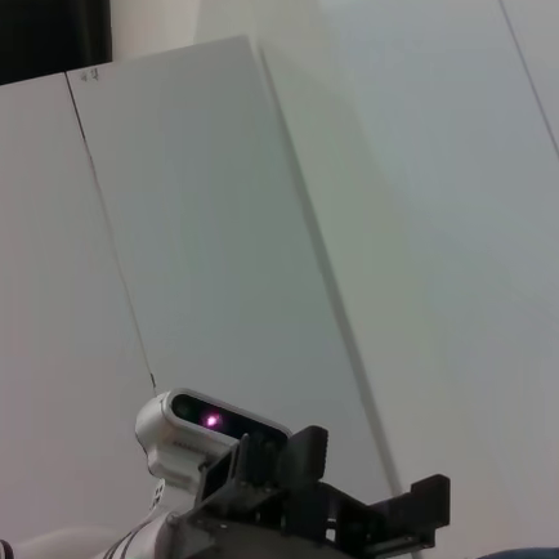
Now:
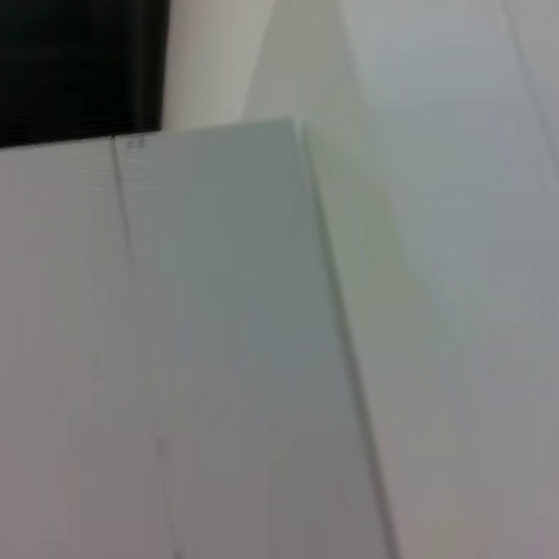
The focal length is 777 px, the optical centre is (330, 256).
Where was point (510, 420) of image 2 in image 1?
[484, 305]
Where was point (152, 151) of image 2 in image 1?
[106, 80]
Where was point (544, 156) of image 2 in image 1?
[500, 41]
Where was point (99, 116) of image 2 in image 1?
[46, 55]
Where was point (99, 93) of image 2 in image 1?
[43, 30]
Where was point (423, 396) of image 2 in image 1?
[400, 295]
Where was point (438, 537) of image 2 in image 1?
[425, 426]
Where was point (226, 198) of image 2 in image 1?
[187, 123]
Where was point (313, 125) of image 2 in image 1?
[268, 39]
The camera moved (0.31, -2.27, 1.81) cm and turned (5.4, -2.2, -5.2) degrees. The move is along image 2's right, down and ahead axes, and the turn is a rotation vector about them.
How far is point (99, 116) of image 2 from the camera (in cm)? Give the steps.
Same point in image 1: (46, 55)
Lens distortion: small
With the camera's turn undone = (46, 55) rotated by (-5.4, 2.2, 5.2) degrees = (100, 111)
Disparity in y = 111 - 116 = -5 px, too small to triangulate
Estimated depth ≈ 416.3 cm
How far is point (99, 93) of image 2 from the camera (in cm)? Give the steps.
Same point in image 1: (43, 30)
Lens distortion: small
With the camera's turn undone = (43, 30) rotated by (-5.4, 2.2, 5.2) degrees = (100, 87)
Disparity in y = 87 - 93 = -6 px, too small to triangulate
Estimated depth ≈ 401.9 cm
